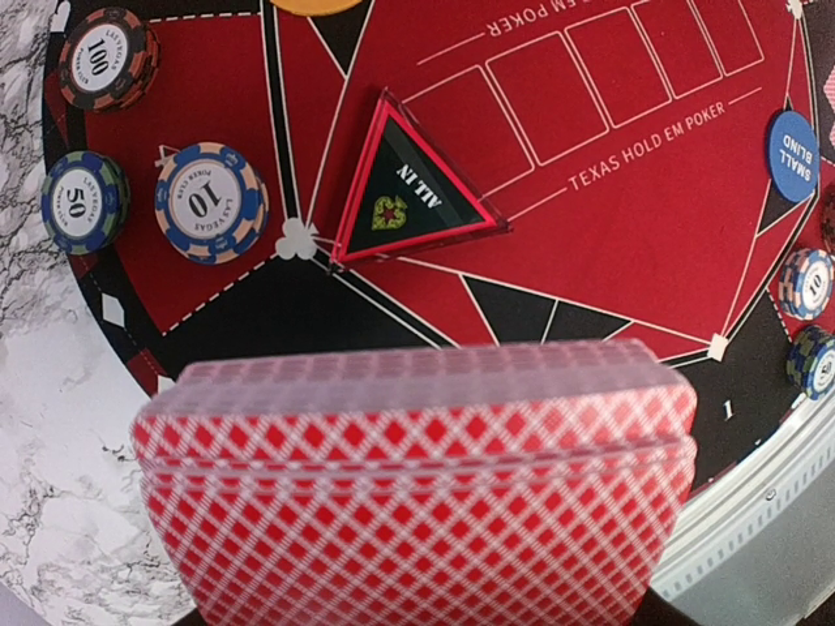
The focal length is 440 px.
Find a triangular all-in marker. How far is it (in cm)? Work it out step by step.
Pixel: (410, 196)
Endpoints: (333, 257), (443, 159)
Span in the image = sqrt((443 - 333)^2 + (257 - 159)^2) = 147 px
Physical span: about 5.3 cm
Depth = focal length * physical span / span in the image = 440 * 5.3 / 147 = 15.9 cm
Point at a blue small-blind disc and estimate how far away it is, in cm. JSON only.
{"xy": [792, 155], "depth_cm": 16.3}
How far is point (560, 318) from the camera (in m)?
0.178
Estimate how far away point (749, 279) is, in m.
0.185
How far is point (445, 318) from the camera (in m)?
0.173
